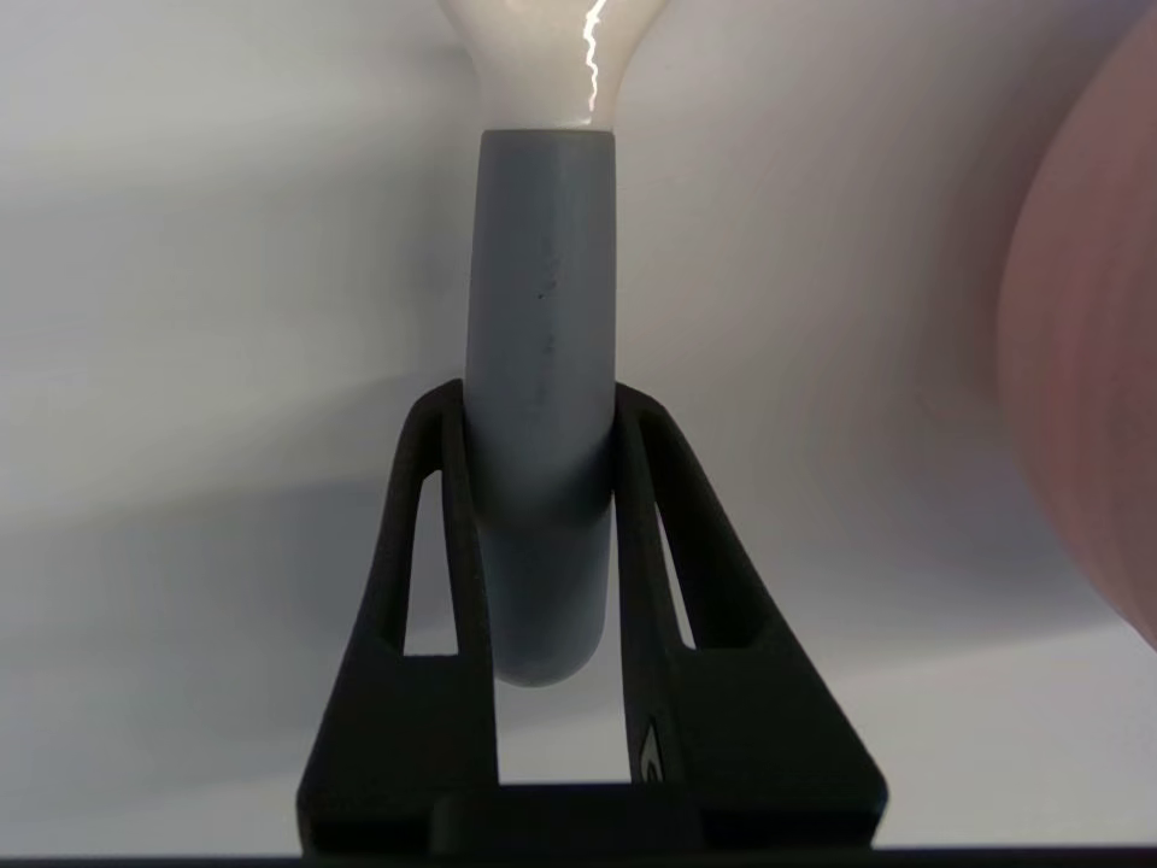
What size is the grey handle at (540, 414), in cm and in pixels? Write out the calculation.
True span ≈ 8.4 cm
Edges: (540, 130), (540, 684)
Span in the image = 684 - 130 = 554 px
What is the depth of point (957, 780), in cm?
19.3
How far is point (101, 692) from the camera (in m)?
0.148
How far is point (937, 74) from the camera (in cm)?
14.4
